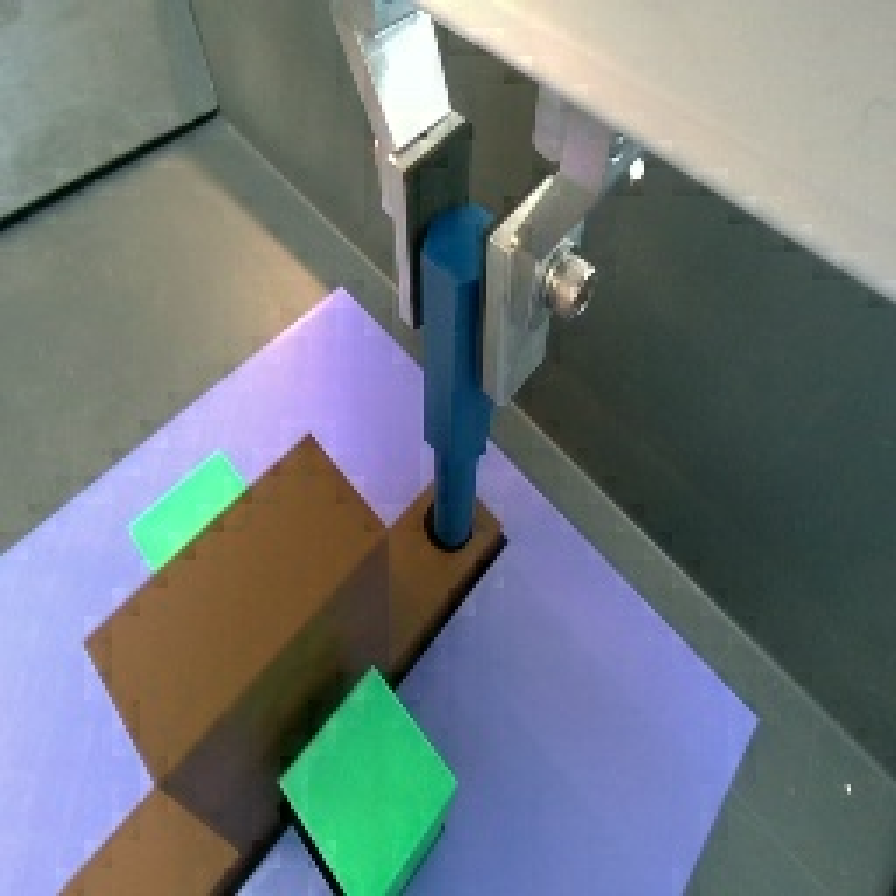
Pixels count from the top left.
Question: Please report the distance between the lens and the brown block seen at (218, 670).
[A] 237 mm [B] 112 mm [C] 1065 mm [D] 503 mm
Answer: [B]

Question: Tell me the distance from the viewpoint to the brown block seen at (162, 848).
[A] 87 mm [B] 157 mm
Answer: [B]

